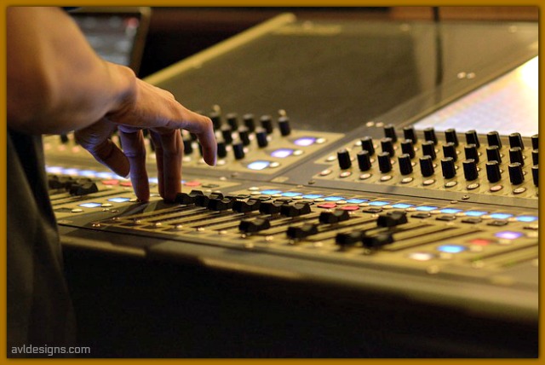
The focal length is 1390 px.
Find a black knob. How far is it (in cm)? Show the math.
Location: (301, 231)
Opposite edges: (286, 234), (317, 228)
Span in pixels = √((317 - 286)² + (234 - 228)²) = 32 px
Actual span ≈ 2.4 cm
Distance from the camera = focal length × actual span / span in pixels = 1390 × 2.4 / 32 = 104.2 cm
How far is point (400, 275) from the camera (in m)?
1.002
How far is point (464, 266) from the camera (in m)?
1.002
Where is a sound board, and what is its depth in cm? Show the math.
Location: (347, 171)
Opposite edges: (48, 165), (538, 175)
Span in pixels = √((538 - 48)² + (175 - 165)²) = 490 px
Actual span ≈ 45.0 cm
Distance from the camera = focal length × actual span / span in pixels = 1390 × 45.0 / 490 = 127.7 cm
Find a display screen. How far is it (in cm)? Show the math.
Location: (494, 106)
Opposite edges: (415, 128), (537, 92)
Span in pixels = √((537 - 415)² + (128 - 92)²) = 127 px
Actual span ≈ 12.7 cm
Distance from the camera = focal length × actual span / span in pixels = 1390 × 12.7 / 127 = 139.0 cm
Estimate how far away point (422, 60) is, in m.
1.588
